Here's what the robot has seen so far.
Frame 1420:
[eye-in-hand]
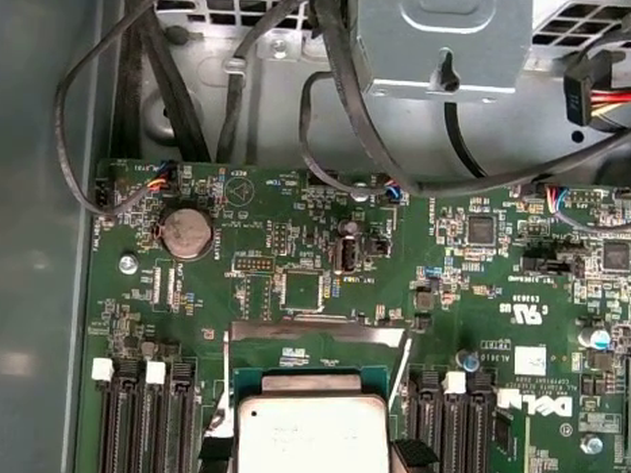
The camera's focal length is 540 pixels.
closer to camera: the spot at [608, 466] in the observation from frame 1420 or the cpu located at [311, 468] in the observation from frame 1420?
That's the cpu located at [311, 468] in the observation from frame 1420.
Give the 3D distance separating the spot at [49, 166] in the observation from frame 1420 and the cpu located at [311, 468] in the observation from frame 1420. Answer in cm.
My estimate is 12.9cm.
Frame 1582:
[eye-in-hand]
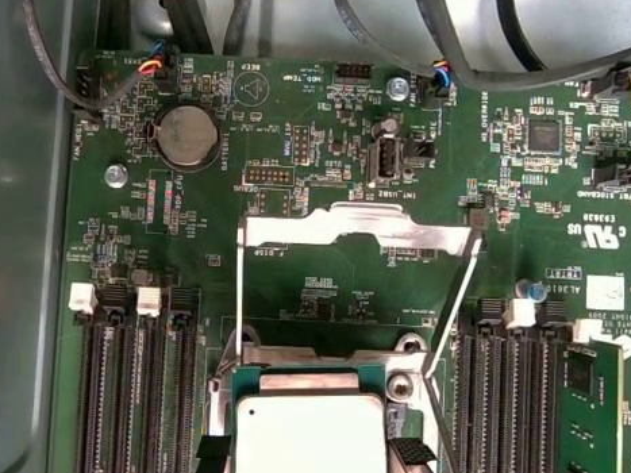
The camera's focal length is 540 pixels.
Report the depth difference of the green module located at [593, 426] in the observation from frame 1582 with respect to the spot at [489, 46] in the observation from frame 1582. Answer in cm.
Around -4.3cm, I think.
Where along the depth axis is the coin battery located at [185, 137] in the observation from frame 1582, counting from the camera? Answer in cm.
The camera is 17.3cm from the coin battery located at [185, 137] in the observation from frame 1582.
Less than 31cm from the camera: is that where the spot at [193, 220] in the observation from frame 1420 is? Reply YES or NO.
YES.
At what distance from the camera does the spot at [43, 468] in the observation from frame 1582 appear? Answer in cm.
It's roughly 16.7cm from the lens.
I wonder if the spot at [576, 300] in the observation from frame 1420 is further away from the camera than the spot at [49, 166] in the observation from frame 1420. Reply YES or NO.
YES.
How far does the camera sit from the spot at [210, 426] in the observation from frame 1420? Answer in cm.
21.3cm from the camera.
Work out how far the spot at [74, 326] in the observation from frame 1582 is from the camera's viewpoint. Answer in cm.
The spot at [74, 326] in the observation from frame 1582 sits about 17.1cm away.
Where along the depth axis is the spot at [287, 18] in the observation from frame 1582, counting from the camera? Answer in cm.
20.1cm, roughly.
